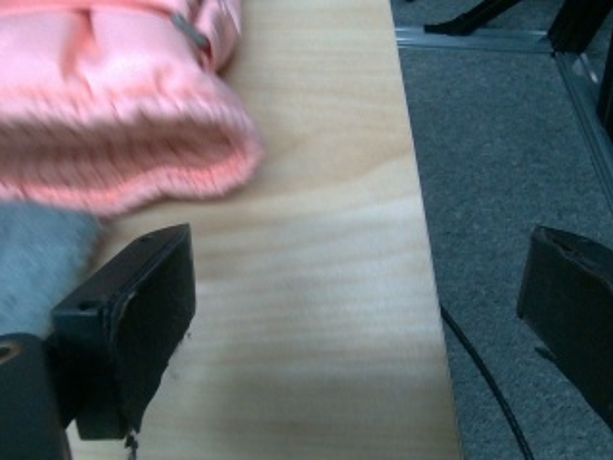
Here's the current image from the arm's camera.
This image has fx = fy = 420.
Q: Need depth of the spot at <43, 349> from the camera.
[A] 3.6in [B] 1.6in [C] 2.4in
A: C
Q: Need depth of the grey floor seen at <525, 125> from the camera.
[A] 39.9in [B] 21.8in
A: A
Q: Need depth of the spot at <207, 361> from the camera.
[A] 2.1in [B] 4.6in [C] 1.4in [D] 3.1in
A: B
